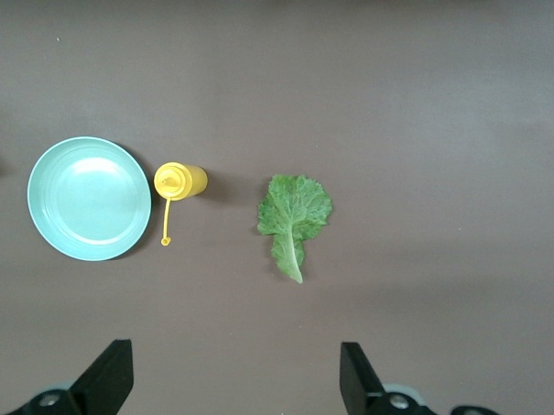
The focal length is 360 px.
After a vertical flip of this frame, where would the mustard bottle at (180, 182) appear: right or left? left
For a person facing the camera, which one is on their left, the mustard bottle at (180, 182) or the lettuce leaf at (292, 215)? the lettuce leaf
